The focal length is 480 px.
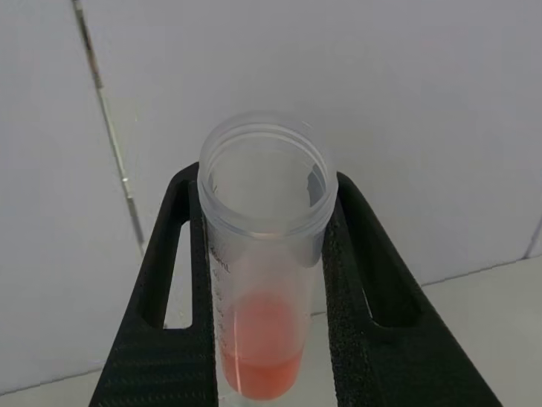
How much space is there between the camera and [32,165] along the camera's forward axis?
311 millimetres

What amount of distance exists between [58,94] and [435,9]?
0.25m

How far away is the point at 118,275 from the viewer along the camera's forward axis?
0.40 meters

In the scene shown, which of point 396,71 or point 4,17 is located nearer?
point 4,17

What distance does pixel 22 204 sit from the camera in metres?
0.33

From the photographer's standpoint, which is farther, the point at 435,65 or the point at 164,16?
the point at 435,65

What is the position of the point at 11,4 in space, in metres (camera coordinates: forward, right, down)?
(0.250, -0.144, -0.110)

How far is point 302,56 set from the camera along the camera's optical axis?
32.1 cm

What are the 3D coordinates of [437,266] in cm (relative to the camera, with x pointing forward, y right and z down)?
(52.5, 17.3, 6.7)

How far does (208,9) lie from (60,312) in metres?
0.28

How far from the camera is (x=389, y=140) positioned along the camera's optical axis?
0.39 m

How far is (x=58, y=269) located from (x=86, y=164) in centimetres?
10.4

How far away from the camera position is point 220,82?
1.036 ft

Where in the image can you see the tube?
(264, 259)

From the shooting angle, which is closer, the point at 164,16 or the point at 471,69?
the point at 164,16

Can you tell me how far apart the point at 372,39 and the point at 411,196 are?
16.2cm

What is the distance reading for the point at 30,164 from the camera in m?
0.31

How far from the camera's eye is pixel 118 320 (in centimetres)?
43.0
